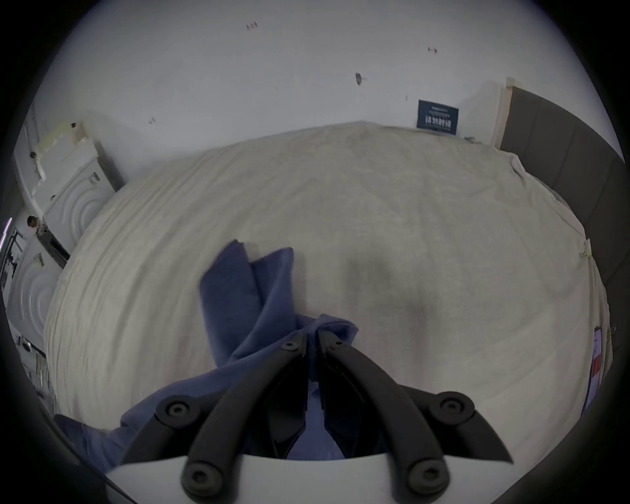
Is it more than 35 centimeters from the camera to the spot at pixel [353, 188]? (Y/N)
N
Which has the larger depth value, the spot at pixel [331, 156] or the spot at pixel [197, 116]?
the spot at pixel [197, 116]
Q: distance between the spot at pixel [306, 264] and the spot at pixel [331, 156]?
27.6 centimeters
Identify whichever of the spot at pixel [392, 191] and the spot at pixel [306, 264] lies farther from the camera.
the spot at pixel [392, 191]
Depth of the spot at pixel [320, 255] from the viewer?
20.6 centimeters
